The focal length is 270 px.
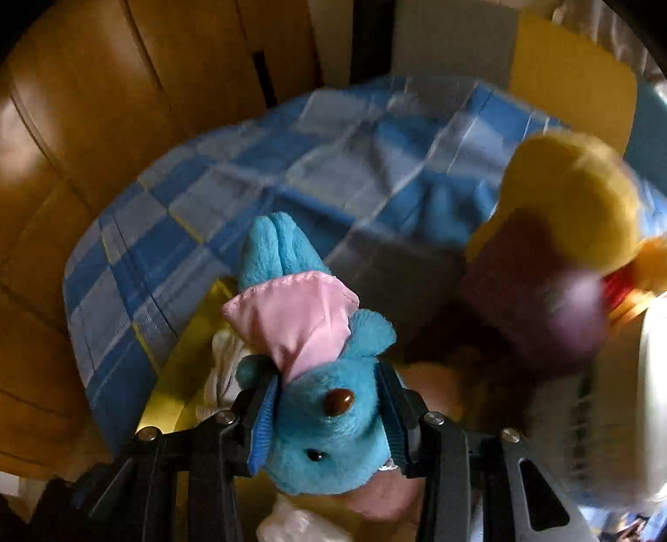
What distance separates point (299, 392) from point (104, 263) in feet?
1.752

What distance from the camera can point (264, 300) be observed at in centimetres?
11.1

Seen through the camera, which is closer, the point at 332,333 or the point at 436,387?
the point at 332,333

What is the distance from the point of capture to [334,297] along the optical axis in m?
0.119

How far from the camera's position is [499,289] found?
0.467 feet

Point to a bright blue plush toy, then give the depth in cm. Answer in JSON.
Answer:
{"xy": [321, 431], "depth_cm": 8.2}

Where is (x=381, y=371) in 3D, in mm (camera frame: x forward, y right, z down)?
(102, 20, 41)

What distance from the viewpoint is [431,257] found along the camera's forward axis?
278 millimetres

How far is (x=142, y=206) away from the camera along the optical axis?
18.38 inches

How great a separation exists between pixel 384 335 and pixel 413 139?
0.390 metres

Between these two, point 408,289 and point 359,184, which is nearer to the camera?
point 408,289

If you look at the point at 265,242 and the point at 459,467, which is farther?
the point at 265,242

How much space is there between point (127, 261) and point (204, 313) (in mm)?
279

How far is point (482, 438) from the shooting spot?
0.213 feet

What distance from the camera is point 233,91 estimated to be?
0.781 metres

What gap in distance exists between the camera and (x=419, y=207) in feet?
1.054

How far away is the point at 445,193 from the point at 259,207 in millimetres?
256

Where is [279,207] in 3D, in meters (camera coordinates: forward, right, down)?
(0.355, -0.074, -0.088)

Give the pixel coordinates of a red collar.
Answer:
(619, 286)
